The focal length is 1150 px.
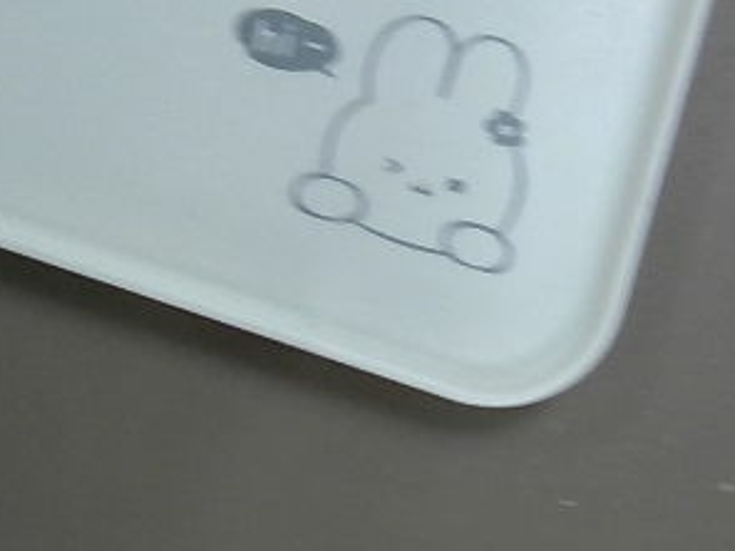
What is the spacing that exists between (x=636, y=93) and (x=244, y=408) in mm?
136

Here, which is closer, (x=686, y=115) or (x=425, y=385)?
(x=425, y=385)

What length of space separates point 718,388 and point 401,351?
0.084 meters

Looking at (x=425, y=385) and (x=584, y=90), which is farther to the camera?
(x=584, y=90)

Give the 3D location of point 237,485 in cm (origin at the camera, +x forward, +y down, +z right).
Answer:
(29.4, 5.4, -3.4)

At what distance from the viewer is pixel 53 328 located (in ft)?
0.980

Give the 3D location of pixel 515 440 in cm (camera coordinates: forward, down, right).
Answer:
(30.0, 4.3, 3.8)

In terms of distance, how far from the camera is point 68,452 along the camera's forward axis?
29.4 centimetres

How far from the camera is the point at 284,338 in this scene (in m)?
0.292

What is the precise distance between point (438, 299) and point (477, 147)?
0.140ft

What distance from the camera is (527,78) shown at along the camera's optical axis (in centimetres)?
31.5

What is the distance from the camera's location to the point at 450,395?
29.0 centimetres

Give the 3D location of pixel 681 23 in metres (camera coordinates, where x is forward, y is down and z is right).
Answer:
(0.315, -0.068, 0.085)

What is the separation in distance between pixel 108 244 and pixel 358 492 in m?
0.093

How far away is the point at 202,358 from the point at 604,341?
0.341 feet

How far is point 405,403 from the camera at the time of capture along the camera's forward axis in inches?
11.81

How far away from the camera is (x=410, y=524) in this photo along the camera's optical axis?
29.5 cm

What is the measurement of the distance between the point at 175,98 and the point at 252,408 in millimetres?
86

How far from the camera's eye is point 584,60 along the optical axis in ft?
1.037

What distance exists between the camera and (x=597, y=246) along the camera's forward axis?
0.307 m
